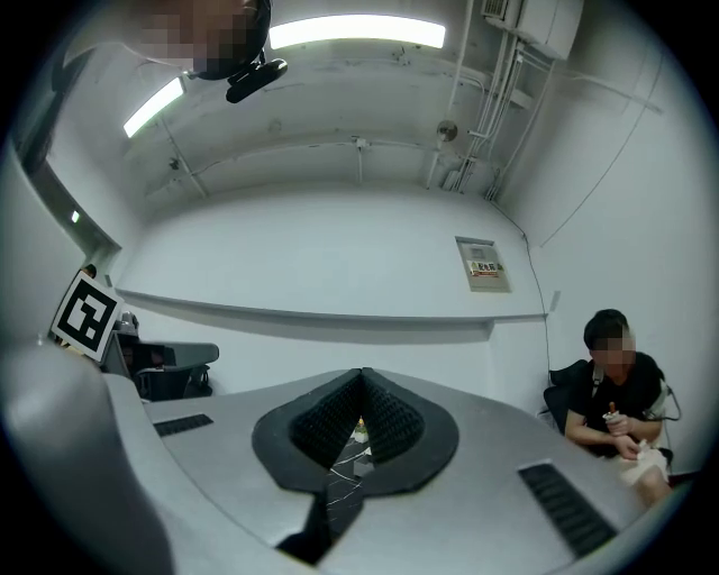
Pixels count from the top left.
Of point (269, 246) and point (352, 162), the more remote from the camera is point (352, 162).
Along the camera's viewing axis, point (431, 253) is 1.32 m out.
The camera sees point (371, 320) at a depth of 1.18 m.
In camera coordinates, point (439, 337) has a depth of 1.17 m.
The 3D distance between point (371, 320) and point (439, 337) comes to 0.53 m.
The picture puts point (376, 154) at a depth of 1.59 m.
The camera sees point (472, 142) at a depth of 1.28 m.
